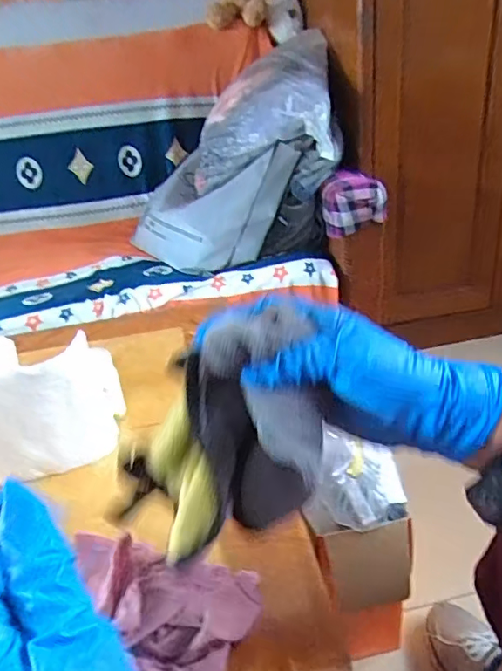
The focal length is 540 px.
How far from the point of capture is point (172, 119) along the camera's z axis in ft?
4.898

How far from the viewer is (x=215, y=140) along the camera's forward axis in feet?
4.243

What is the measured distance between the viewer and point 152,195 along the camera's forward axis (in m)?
1.513

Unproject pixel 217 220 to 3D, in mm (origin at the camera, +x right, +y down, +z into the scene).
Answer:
(-77, -264, 1230)

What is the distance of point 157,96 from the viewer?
5.037ft

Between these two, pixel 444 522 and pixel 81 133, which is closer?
pixel 444 522

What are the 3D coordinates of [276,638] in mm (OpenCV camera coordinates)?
(18, 205, 362)

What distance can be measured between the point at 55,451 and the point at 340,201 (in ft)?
2.770

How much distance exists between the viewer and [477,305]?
1.529 meters

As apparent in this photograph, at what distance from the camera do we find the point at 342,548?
2.247 feet

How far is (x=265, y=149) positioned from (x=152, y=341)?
0.645m

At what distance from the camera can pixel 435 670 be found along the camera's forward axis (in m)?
0.774

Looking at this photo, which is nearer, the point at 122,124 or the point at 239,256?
the point at 239,256

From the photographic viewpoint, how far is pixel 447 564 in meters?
0.873

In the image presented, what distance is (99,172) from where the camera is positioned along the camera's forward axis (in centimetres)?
151.1

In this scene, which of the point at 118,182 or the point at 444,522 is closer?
the point at 444,522

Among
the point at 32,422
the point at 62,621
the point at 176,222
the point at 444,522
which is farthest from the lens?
the point at 176,222

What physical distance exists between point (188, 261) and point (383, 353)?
0.997 m

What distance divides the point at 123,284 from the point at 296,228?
0.433 m

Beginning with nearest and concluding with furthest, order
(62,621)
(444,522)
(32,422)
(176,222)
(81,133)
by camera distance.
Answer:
(62,621), (32,422), (444,522), (176,222), (81,133)

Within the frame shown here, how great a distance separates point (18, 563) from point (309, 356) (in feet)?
0.605

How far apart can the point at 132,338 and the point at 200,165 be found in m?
0.703

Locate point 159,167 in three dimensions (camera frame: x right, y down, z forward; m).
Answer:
(-0.258, -0.477, 1.526)
